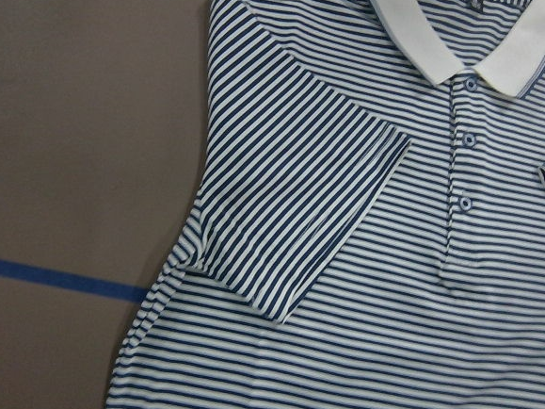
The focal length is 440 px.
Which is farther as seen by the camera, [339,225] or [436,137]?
[436,137]

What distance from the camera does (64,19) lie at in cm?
30.7

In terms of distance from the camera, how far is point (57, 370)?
26.1cm

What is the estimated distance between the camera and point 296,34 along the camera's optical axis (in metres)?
0.33

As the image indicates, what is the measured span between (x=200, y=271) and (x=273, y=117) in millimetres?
121

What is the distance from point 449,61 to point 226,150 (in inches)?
7.75

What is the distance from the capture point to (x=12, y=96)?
0.29 metres

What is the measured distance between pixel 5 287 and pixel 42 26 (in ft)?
0.58

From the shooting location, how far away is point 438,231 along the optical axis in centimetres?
31.8

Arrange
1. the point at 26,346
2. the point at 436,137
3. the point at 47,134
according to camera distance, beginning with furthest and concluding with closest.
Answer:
the point at 436,137, the point at 47,134, the point at 26,346

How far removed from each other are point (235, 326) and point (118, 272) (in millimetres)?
82

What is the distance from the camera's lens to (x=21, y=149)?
284mm

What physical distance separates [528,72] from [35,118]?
380 millimetres

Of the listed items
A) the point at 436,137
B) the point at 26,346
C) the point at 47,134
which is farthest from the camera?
the point at 436,137

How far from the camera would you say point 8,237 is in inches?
10.70

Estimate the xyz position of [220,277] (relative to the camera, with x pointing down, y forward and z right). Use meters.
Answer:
(0.047, 0.284, -0.033)

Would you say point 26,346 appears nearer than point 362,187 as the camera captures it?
Yes

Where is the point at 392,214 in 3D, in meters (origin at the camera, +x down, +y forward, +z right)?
(0.007, 0.315, 0.086)

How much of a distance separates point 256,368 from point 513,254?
206 mm

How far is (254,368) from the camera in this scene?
27.8 cm

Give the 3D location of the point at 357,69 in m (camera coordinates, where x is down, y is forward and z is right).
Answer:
(-0.106, 0.340, 0.066)

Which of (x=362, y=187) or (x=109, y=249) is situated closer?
(x=109, y=249)

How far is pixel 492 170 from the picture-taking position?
13.26 inches
